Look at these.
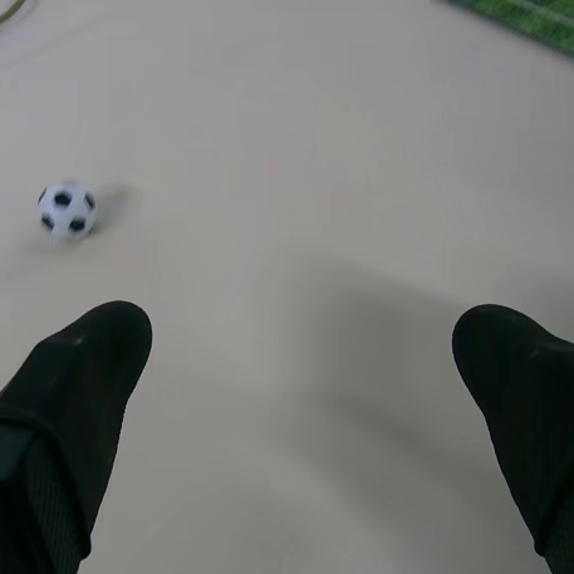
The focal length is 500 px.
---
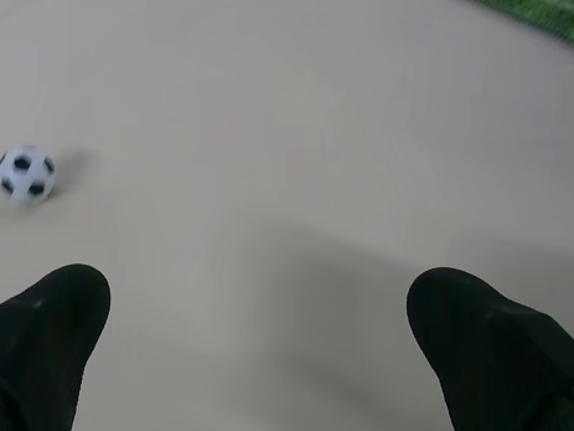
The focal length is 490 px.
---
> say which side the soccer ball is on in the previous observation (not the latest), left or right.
left
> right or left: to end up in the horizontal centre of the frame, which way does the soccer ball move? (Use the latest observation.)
right
